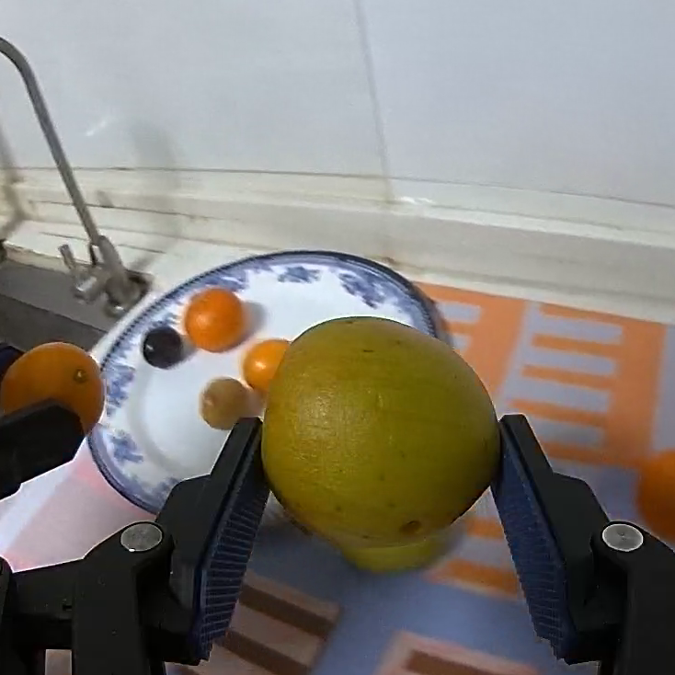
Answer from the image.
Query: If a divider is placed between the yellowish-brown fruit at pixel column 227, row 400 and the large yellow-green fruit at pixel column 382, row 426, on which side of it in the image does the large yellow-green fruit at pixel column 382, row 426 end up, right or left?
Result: right
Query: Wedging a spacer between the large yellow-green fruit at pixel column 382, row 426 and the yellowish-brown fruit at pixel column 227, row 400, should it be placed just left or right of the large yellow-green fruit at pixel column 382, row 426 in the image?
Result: left
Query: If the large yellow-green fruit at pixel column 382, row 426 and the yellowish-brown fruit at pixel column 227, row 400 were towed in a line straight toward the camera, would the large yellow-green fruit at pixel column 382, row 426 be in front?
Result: yes
